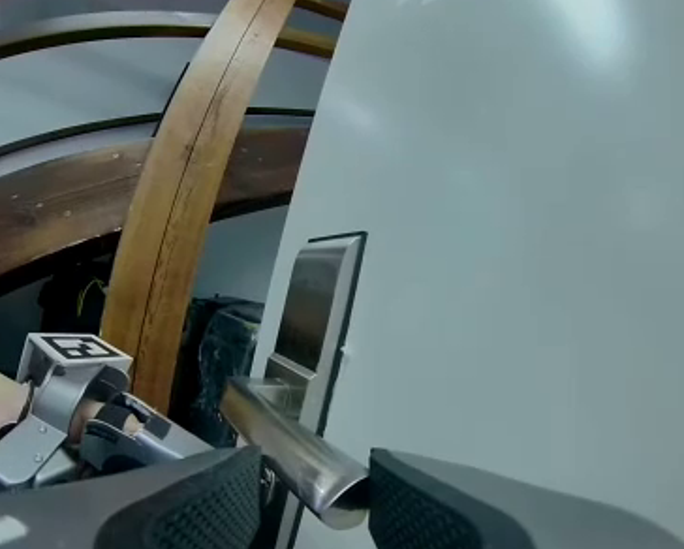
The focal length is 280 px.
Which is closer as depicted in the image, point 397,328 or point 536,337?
point 536,337

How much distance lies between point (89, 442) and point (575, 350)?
26.2 cm

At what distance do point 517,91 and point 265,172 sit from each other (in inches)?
30.37

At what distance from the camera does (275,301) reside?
285mm

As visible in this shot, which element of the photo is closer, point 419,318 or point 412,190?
point 419,318

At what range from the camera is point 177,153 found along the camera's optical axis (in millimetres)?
507

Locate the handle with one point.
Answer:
[286, 440]

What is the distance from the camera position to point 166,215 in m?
0.496

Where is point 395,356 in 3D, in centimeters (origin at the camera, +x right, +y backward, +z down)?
(3.4, -17.3, 5.1)

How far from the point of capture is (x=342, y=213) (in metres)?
0.250

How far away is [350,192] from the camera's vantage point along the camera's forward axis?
253 millimetres

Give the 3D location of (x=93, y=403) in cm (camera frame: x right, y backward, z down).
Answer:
(-15.4, -12.7, 7.5)

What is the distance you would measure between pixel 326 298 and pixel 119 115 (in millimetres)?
2236

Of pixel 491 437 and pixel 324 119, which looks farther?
pixel 324 119

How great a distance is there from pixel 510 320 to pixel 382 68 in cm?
28.4

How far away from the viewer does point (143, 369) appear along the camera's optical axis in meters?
0.457

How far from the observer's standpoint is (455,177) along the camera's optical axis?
0.182 metres

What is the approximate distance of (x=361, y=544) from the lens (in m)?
0.139
